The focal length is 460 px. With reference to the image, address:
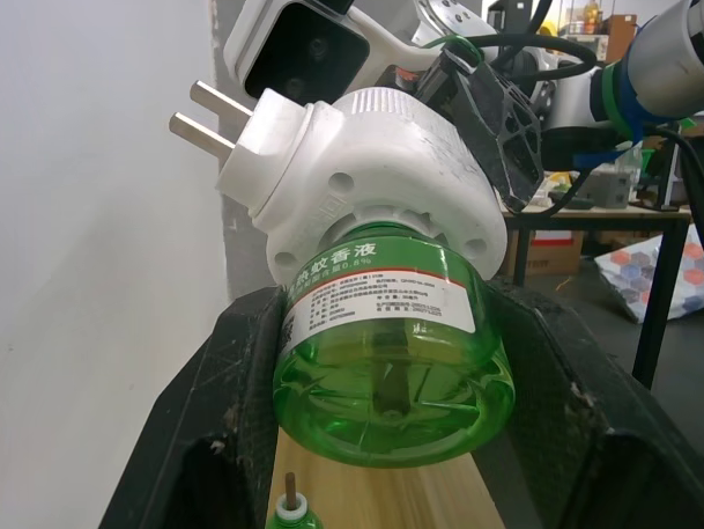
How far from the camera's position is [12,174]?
0.223 meters

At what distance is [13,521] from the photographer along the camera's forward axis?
221 millimetres

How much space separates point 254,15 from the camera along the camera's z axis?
161mm

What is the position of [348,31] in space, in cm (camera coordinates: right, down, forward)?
(-0.1, -8.6, 16.7)

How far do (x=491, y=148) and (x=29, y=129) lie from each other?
24.2 centimetres

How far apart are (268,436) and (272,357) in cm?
1.3

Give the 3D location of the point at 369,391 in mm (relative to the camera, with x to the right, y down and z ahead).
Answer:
(3, 21, 75)

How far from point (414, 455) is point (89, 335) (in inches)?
10.94

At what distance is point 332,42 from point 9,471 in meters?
0.249

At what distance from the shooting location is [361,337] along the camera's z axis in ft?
0.225

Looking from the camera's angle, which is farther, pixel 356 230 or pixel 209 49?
pixel 209 49

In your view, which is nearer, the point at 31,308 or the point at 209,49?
the point at 31,308

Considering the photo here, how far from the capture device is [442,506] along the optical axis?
14.46 inches

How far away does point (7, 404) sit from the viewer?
218 millimetres

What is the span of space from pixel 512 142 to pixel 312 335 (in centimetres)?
8.4

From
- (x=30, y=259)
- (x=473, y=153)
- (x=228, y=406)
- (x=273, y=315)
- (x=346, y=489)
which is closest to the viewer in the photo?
(x=228, y=406)

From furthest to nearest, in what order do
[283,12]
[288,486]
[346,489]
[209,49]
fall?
[209,49], [346,489], [288,486], [283,12]

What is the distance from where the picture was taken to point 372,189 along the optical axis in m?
0.099

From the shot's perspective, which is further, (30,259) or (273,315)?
(30,259)

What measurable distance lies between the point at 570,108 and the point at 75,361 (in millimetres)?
353

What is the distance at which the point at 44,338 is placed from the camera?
246 mm

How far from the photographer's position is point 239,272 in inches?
25.43

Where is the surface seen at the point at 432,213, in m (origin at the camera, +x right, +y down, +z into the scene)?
(0.018, -0.012, 0.104)
